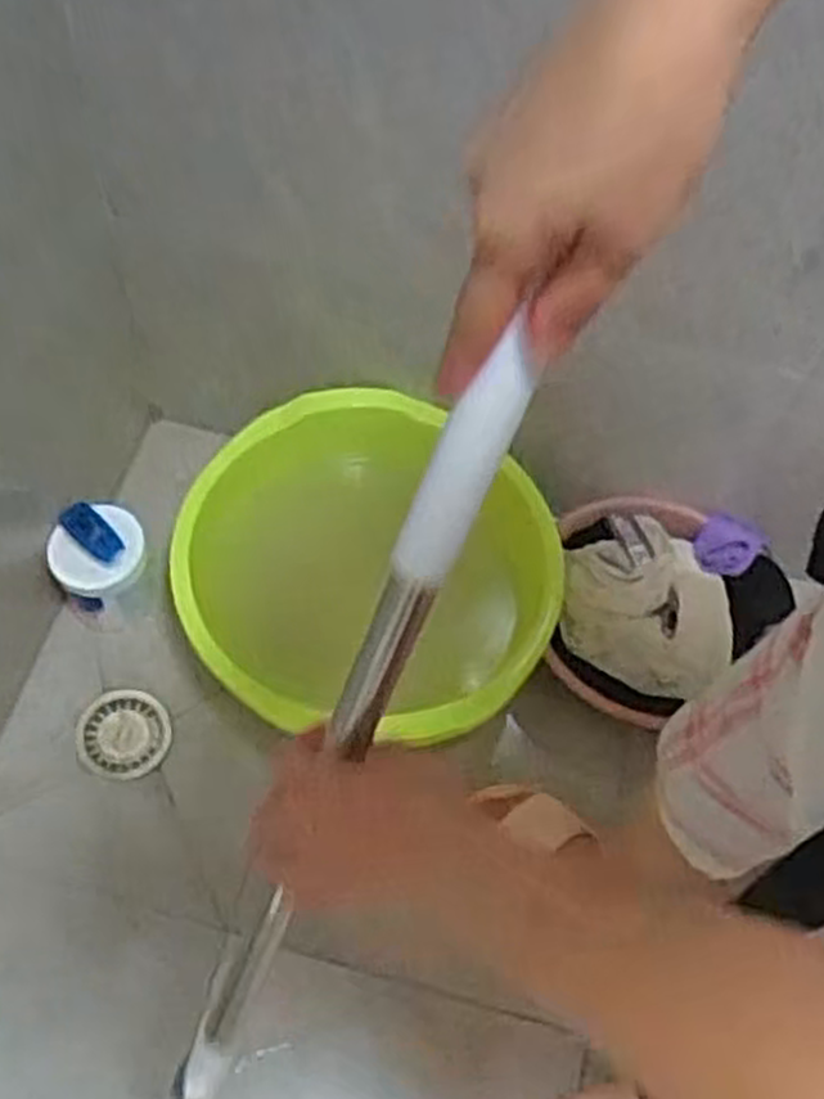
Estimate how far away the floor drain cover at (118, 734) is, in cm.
124.9
